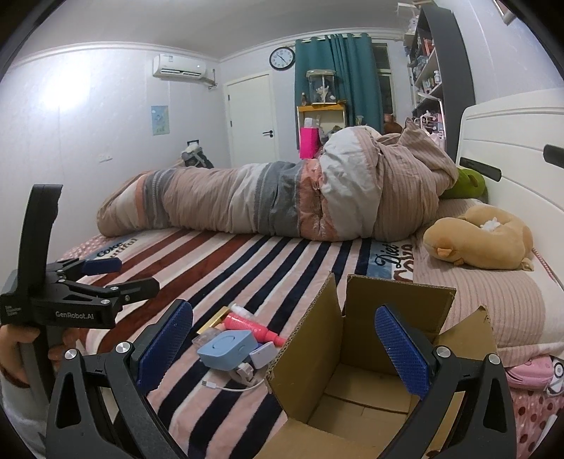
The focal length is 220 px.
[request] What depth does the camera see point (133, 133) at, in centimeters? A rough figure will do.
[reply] 185 centimeters from the camera.
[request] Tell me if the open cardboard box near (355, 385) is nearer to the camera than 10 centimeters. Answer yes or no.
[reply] no
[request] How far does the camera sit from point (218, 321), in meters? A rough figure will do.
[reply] Roughly 0.40 meters.
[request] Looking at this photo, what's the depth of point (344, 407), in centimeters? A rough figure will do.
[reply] Estimated at 22 centimeters.
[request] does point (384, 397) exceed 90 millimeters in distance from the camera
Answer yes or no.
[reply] yes
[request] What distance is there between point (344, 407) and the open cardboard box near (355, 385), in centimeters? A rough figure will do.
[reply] About 4 centimeters, straight-line.
